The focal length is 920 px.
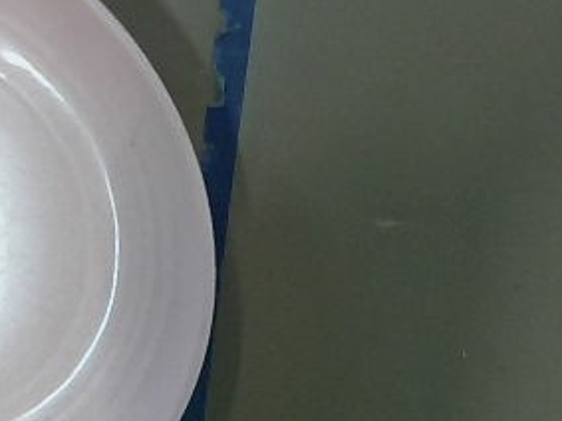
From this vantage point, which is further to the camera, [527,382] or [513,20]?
[527,382]

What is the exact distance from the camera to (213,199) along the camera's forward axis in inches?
10.57

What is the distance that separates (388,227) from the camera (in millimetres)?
270

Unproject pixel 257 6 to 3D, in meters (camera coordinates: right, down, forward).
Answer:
(-0.007, -0.056, 0.254)

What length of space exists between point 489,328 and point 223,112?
102 mm

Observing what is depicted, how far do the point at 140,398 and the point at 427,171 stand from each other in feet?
0.36

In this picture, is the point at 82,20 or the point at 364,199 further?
the point at 364,199

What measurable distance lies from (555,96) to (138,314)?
135 mm

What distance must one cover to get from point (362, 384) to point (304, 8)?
11.4cm

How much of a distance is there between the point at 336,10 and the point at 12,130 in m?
0.10

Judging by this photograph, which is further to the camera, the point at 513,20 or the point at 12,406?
the point at 12,406

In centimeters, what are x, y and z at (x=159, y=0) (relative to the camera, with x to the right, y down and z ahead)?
(-3.4, -5.8, 25.4)

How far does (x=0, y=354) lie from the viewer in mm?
280

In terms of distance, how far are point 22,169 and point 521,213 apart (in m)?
0.14

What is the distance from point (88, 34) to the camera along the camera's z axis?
0.25 m

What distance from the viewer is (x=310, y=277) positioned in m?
0.27

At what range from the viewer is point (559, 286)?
0.27 m

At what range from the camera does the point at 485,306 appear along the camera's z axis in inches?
10.86

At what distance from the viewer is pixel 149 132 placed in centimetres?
26.0

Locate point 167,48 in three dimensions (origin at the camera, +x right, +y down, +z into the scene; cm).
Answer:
(-3.2, -4.5, 25.7)

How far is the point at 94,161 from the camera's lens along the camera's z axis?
0.26 metres
